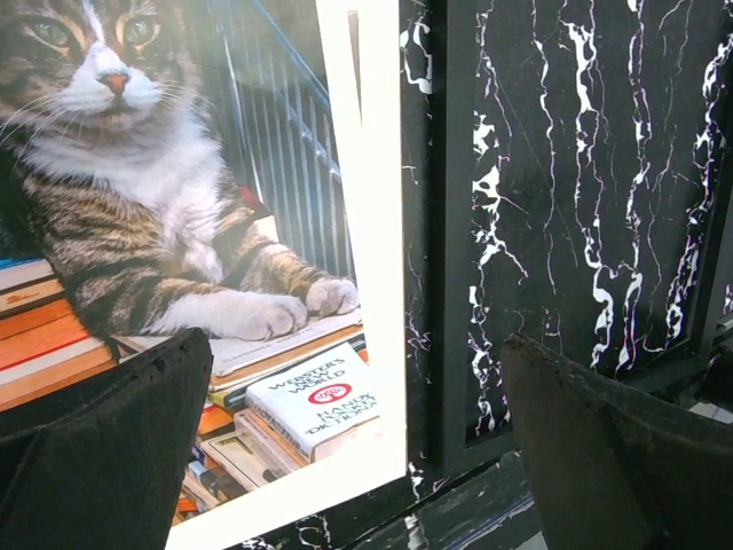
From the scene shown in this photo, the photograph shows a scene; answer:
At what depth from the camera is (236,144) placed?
0.257m

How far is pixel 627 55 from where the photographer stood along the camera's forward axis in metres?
0.370

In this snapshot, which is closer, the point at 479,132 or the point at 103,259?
the point at 103,259

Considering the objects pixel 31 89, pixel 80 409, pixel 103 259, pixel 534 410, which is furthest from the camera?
pixel 103 259

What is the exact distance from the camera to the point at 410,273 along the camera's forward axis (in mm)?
334

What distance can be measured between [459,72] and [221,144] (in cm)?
15.4

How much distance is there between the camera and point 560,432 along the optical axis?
10.5cm

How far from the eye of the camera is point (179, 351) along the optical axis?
0.407 feet

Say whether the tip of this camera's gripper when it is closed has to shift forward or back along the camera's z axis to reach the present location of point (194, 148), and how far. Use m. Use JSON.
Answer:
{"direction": "forward", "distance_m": 0.098}

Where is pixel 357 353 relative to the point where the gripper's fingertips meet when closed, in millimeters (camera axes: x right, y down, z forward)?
(-2, 33, 181)

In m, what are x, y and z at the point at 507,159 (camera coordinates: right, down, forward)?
(0.098, -0.080, 0.345)

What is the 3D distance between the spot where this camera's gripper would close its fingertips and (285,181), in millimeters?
150

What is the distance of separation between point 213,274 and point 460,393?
0.699 feet

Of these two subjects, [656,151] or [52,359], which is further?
[656,151]

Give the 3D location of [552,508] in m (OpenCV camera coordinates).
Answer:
(0.042, 0.052, 0.110)

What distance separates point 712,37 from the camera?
0.409 meters

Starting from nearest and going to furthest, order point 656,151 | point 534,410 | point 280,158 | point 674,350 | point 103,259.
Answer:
point 534,410, point 103,259, point 280,158, point 656,151, point 674,350

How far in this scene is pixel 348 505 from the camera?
370 millimetres

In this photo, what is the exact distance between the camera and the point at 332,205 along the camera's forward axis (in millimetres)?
292

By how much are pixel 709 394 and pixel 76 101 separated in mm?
641

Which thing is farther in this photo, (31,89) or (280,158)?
(280,158)

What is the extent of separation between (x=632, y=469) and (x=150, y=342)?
0.807 feet

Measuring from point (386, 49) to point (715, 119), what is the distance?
1.122 ft

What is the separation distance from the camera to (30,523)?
68 millimetres

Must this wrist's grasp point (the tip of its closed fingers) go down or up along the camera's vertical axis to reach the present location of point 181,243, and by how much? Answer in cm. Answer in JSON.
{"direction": "up", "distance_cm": 3.6}

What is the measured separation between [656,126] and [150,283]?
40.4cm

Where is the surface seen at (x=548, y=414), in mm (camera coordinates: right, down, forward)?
(41, 32, 112)
